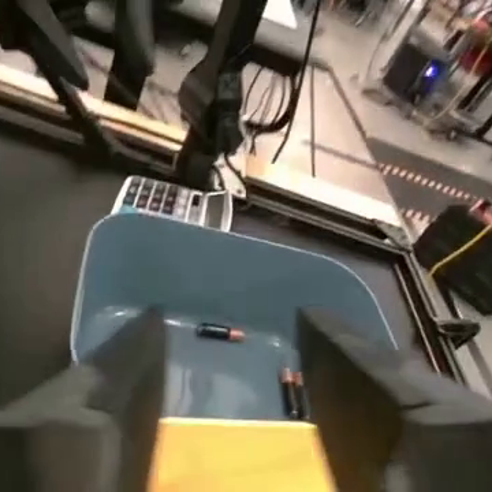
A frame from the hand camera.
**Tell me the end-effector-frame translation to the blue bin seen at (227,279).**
right by 0.032 m, down by 0.133 m and forward by 0.316 m

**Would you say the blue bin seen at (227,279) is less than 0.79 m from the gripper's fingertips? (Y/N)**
Y

